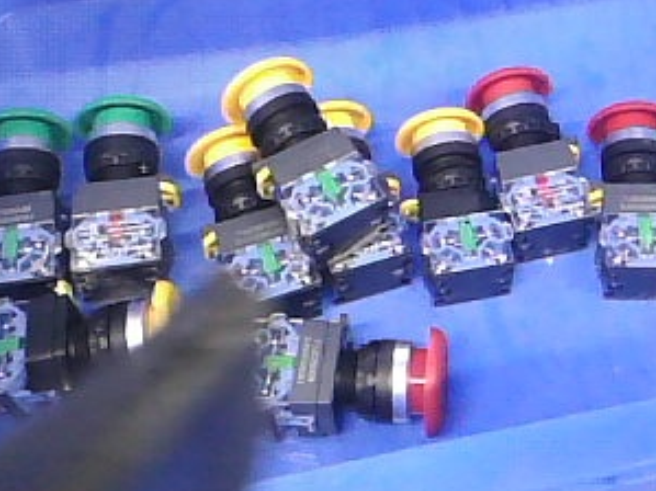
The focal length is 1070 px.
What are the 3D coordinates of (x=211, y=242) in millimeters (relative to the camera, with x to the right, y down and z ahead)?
(-44, -2, 431)

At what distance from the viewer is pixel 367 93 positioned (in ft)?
1.603

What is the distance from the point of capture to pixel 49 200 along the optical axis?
0.436 metres

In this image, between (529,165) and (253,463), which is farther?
(529,165)

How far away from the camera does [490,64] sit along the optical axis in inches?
19.31

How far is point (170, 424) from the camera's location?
95 millimetres

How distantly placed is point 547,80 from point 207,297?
362 millimetres

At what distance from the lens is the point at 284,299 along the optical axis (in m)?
0.413

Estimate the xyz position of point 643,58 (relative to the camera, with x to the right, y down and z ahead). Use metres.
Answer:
(0.147, -0.086, 0.485)

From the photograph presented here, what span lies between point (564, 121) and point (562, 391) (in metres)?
0.125

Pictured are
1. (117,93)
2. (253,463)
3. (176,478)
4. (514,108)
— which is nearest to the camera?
(176,478)

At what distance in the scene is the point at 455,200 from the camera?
1.397 feet

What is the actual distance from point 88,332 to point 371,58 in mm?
178

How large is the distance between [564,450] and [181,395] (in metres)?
0.162

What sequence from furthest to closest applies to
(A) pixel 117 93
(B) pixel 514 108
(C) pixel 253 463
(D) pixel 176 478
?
1. (A) pixel 117 93
2. (B) pixel 514 108
3. (C) pixel 253 463
4. (D) pixel 176 478

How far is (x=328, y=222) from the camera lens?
1.298 ft

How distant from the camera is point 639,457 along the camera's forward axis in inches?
9.47

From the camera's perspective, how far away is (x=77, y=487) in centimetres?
8.4

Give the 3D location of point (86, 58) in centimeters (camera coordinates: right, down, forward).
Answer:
(-11.0, -8.7, 50.9)

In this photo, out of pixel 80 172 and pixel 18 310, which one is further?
pixel 80 172

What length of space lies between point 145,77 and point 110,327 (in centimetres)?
13.9

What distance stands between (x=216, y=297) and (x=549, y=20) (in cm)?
41.6
